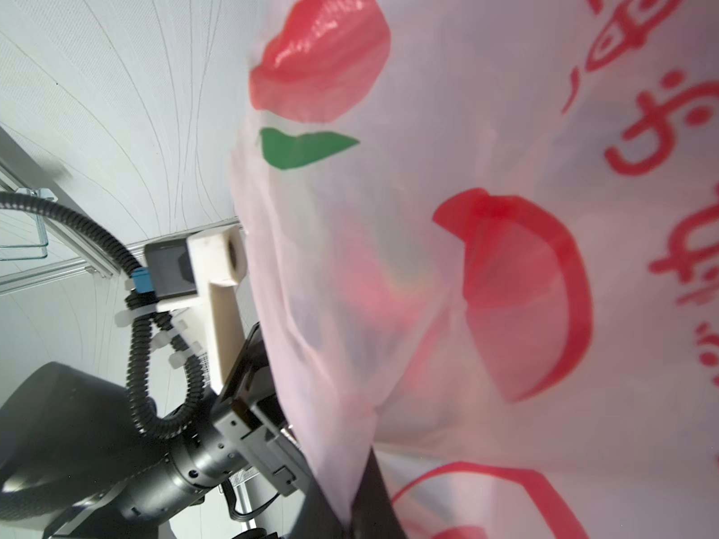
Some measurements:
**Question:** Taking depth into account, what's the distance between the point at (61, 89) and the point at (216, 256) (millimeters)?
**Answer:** I'd say 527 millimeters.

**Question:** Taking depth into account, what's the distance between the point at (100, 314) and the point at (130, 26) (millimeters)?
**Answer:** I'd say 674 millimeters.

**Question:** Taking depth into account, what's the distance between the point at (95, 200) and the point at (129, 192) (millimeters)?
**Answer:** I'd say 67 millimeters.

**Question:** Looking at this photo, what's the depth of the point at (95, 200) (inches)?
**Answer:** It's roughly 24.6 inches from the lens.

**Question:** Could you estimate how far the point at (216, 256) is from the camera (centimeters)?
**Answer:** Somewhere near 16.0 centimeters.

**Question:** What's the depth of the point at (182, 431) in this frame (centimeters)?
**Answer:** 19.3 centimeters, roughly.

